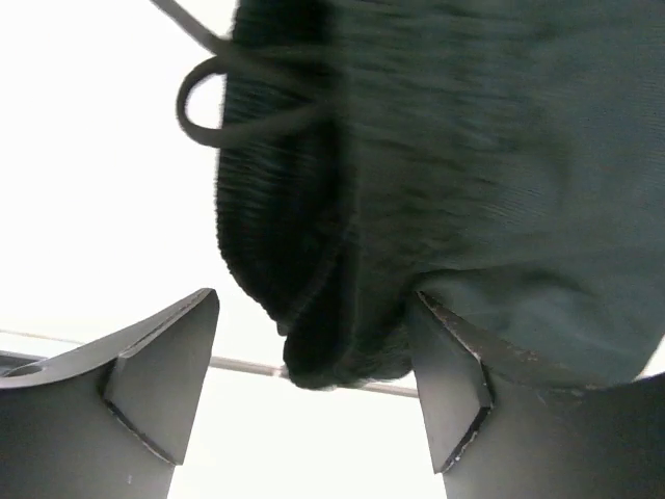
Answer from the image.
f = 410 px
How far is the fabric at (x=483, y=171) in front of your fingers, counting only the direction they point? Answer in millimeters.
34 millimeters
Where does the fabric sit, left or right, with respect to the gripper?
Right
